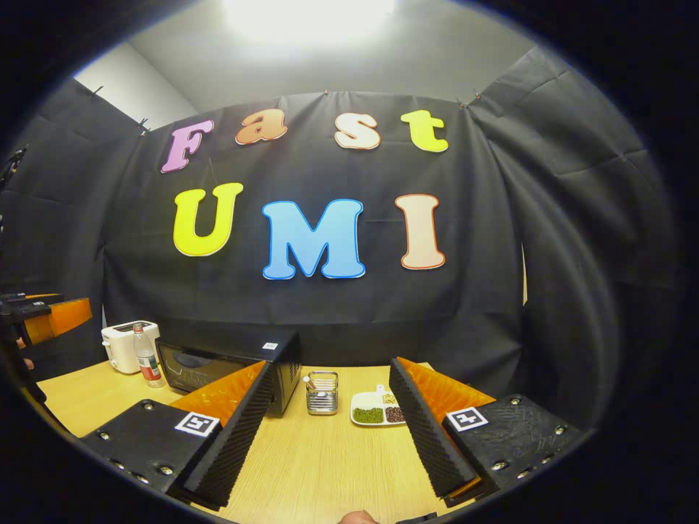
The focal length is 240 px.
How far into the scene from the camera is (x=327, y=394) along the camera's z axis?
0.468 meters

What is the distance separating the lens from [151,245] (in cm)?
72.7

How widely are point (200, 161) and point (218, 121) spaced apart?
280 millimetres

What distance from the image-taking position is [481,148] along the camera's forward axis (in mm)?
808

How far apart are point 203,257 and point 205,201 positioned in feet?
0.848

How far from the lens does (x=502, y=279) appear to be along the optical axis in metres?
0.736

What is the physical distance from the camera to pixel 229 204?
0.785 m

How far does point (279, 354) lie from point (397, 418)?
1.001 ft

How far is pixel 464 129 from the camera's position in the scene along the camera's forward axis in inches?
33.53

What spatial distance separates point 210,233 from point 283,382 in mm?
664

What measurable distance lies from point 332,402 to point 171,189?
108.8 cm

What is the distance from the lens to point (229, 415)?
0.070 metres

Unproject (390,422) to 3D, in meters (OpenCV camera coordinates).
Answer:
(0.097, 0.377, 0.376)

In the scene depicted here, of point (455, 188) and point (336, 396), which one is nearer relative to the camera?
point (336, 396)

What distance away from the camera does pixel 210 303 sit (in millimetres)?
746

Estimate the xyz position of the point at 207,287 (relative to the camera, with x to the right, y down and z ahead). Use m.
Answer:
(-0.523, 0.105, 0.752)

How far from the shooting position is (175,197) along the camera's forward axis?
2.505 ft

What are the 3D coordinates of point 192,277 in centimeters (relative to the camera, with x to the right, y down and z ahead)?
(-59.7, 6.6, 75.1)

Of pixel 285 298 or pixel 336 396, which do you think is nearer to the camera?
pixel 336 396

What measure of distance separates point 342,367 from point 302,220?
1.901 feet

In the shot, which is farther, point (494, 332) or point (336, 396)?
point (494, 332)
